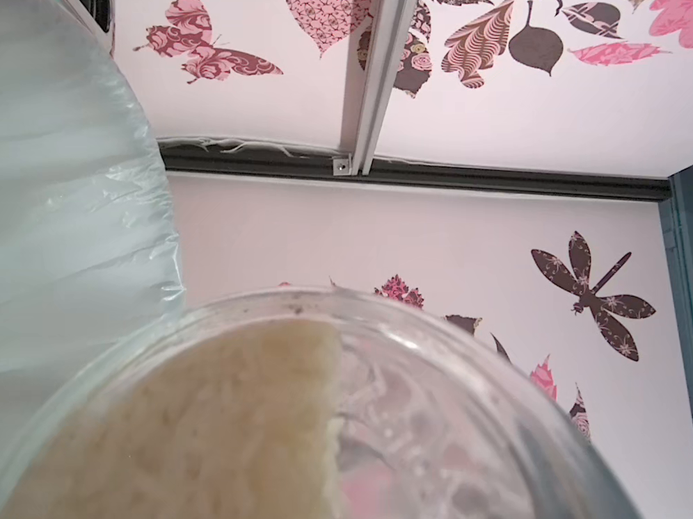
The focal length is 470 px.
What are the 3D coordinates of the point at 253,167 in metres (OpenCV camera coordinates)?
(-0.173, -0.161, 0.827)

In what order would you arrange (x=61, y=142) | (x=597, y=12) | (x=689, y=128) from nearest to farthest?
(x=61, y=142) < (x=597, y=12) < (x=689, y=128)

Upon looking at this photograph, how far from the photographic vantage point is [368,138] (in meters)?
0.679

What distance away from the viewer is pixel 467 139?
0.744 meters

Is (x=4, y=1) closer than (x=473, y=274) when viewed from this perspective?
Yes

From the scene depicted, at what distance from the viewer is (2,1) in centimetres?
9.1

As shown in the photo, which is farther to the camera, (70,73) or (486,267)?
(486,267)

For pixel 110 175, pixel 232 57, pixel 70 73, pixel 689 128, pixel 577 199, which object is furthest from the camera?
pixel 577 199

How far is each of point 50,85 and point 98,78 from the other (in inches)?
0.60

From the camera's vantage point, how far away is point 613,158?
80.0cm

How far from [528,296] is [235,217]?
0.519 m

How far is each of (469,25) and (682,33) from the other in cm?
21.2

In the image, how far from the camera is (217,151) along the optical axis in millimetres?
824

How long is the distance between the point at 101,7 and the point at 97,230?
0.625 feet

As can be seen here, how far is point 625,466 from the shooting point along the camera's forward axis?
0.793 metres

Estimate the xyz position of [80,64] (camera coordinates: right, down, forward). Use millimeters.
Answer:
(-82, -56, 128)

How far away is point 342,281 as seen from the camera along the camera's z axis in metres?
0.817

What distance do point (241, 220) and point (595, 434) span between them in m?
0.649

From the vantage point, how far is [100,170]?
0.177 metres

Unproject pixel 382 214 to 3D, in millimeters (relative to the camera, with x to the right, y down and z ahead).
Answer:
(59, -80, 846)

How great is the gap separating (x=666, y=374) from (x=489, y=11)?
2.111 ft

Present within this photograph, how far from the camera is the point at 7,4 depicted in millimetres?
92

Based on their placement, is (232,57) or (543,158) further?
(543,158)
